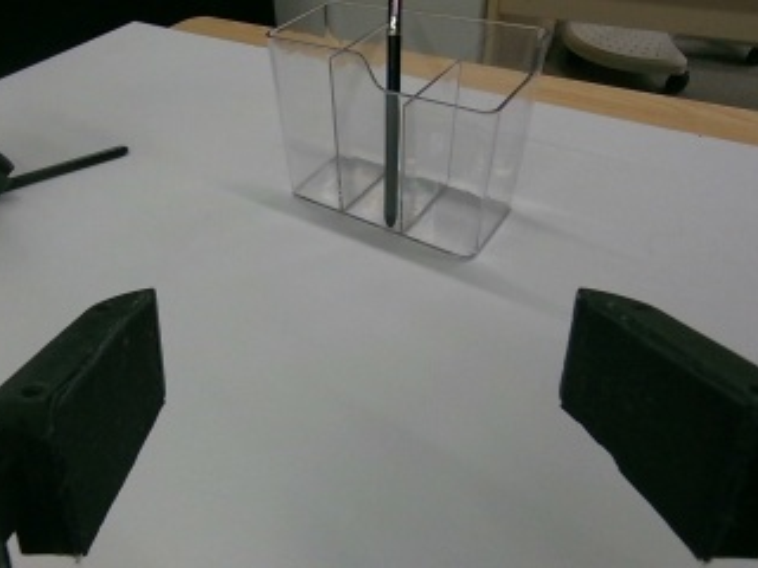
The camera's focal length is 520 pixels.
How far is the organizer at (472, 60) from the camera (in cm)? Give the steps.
True size ≈ 13.2 cm
Edges: (277, 92), (522, 147)
Size in pixels = sqrt((522 - 277)^2 + (147 - 92)^2) = 251 px
Distance = focal length * true size / size in pixels = 520 * 13.2 / 251 = 27.3 cm
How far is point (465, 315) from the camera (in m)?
0.25
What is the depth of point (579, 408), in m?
0.10
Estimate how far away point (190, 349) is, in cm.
25.0
